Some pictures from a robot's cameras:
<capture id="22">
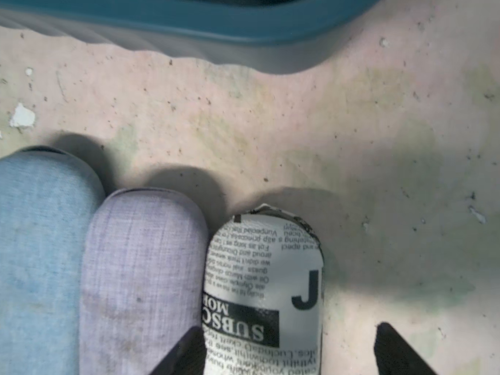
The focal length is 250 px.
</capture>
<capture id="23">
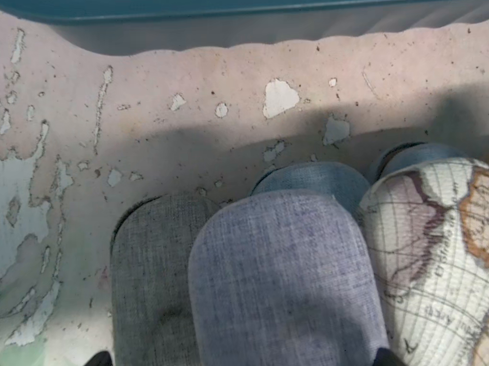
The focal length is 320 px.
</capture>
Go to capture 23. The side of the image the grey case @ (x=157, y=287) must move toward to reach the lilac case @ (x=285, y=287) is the right.
